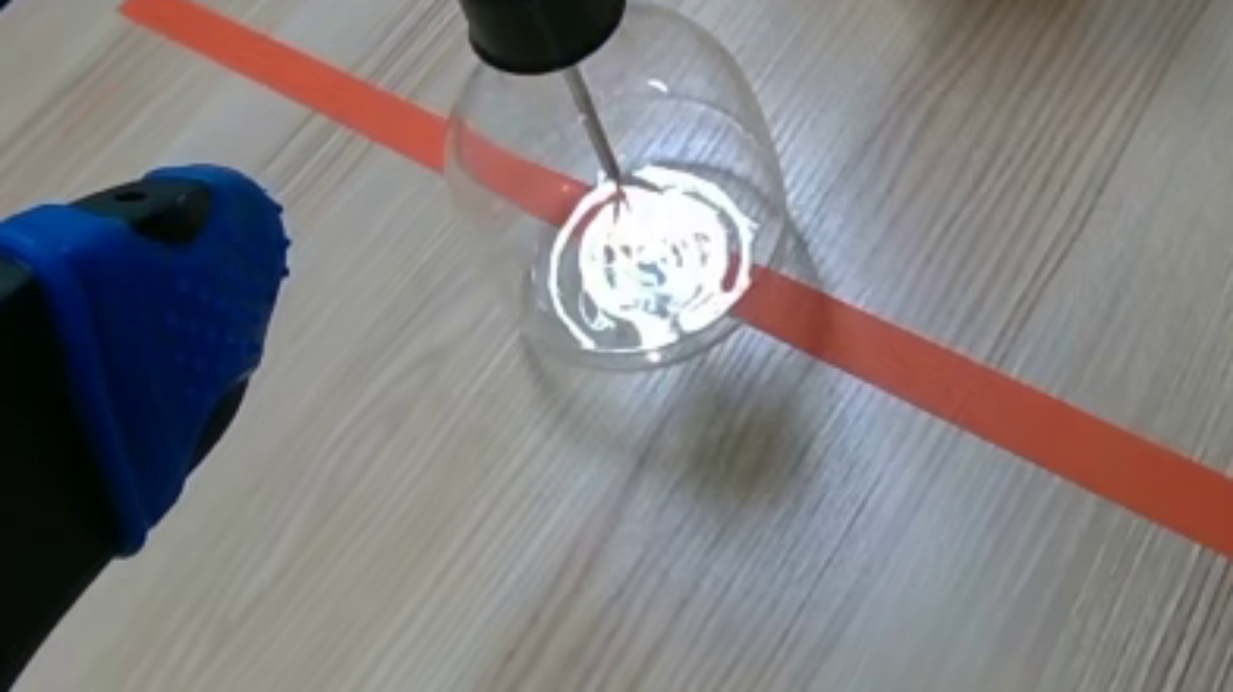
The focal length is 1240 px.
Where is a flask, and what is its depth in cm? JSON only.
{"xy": [608, 155], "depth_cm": 31.7}
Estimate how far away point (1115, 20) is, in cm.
41.2
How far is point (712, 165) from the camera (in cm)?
33.7
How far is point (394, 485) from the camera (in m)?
0.373
